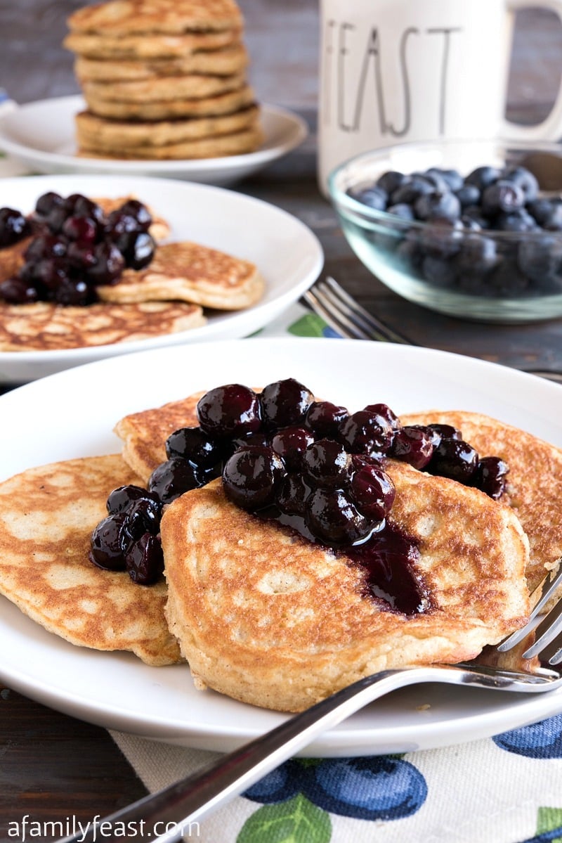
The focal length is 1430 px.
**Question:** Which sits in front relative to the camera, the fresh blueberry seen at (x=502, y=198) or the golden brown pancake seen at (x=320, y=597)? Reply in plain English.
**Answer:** Checking the fresh blueberry seen at (x=502, y=198) against the golden brown pancake seen at (x=320, y=597), the one with less depth is the golden brown pancake.

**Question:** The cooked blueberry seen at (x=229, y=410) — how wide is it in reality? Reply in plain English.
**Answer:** Measured across, the cooked blueberry seen at (x=229, y=410) comes to 1.6 cm.

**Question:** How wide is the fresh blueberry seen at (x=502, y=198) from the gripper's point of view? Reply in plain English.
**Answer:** Edge to edge, the fresh blueberry seen at (x=502, y=198) spans 1.6 cm.

